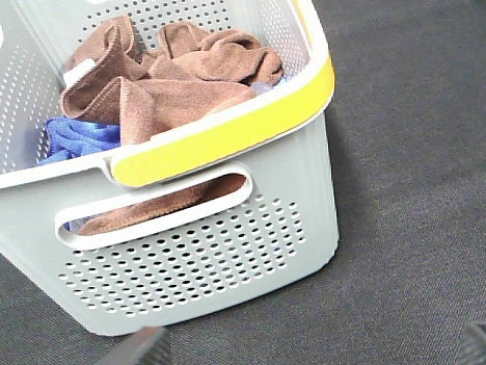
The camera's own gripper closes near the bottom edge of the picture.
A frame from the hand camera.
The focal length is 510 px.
Compared with the jaws, is the blue cloth near [71, 135] on the left or the right?
left

Compared with the jaws, is the towel near [138, 99] on the left or the right?
left

Compared with the jaws, is the grey perforated basket near [200, 261] on the left or the right?
left

Say whether I should move up or down, in my camera's view, to point at the towel near [138, 99].
up

If we only count the gripper's forward direction, how far is the grey perforated basket near [200, 261] from the fingertips (centimeters)? Leave out the unit.
24.0

Camera-to-towel near [138, 99] range (centimeters)? Leave out the unit.
39.6

